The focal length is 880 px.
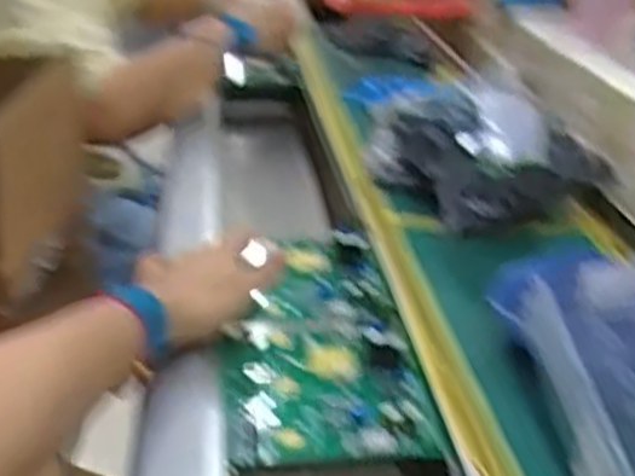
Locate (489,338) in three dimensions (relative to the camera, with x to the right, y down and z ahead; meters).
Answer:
(0.117, 0.069, 0.597)

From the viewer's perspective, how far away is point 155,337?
20.13 inches

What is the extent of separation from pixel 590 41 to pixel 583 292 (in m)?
0.81

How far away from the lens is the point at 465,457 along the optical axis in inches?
18.13

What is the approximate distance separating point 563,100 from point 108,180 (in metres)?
0.63

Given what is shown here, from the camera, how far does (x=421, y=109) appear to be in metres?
0.80

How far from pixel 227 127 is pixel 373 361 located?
0.96 meters

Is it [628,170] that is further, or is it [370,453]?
[628,170]

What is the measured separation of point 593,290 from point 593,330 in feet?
0.14

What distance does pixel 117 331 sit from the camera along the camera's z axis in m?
0.48

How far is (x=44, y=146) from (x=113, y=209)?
1.611ft

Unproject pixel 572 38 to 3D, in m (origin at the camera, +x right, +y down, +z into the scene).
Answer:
(0.357, -0.280, 1.227)

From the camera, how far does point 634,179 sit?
0.95m

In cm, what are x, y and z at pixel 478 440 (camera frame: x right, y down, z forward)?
(8.6, 10.9, 47.2)

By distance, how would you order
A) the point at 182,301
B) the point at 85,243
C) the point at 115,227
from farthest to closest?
the point at 115,227 → the point at 85,243 → the point at 182,301

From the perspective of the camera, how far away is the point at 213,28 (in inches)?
39.43

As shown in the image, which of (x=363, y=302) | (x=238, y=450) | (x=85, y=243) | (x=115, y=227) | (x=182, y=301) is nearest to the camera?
(x=238, y=450)

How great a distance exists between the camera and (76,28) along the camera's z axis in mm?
978

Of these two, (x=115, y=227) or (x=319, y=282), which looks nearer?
(x=319, y=282)

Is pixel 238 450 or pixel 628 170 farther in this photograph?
pixel 628 170

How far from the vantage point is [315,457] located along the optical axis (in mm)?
492

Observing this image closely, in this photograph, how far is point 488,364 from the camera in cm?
59.0

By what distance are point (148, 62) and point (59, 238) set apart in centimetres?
28.5
